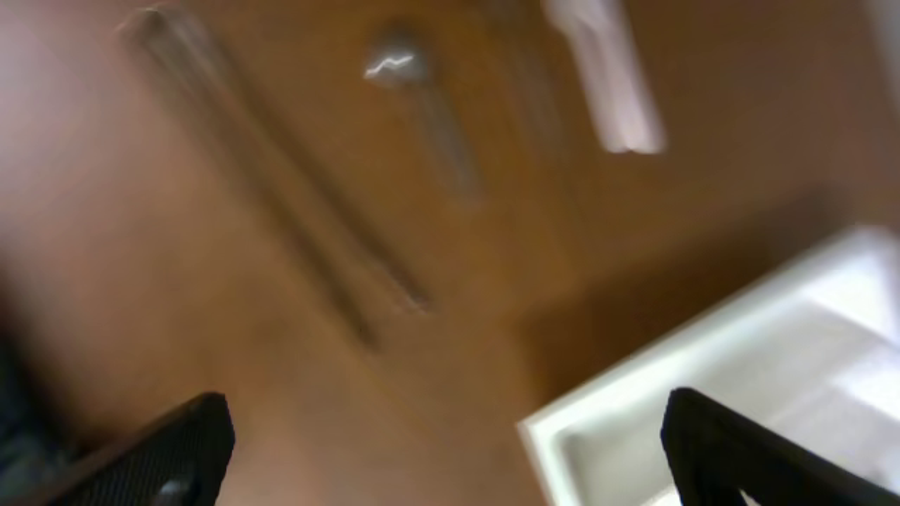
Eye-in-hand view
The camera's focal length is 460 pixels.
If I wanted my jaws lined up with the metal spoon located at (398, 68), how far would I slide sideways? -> Left: 0.034 m.
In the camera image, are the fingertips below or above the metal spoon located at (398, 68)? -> Below.
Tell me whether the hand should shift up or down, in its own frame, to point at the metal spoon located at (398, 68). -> Up.
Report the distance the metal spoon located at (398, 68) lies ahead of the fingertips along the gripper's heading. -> About 0.240 m.
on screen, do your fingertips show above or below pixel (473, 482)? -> Above.
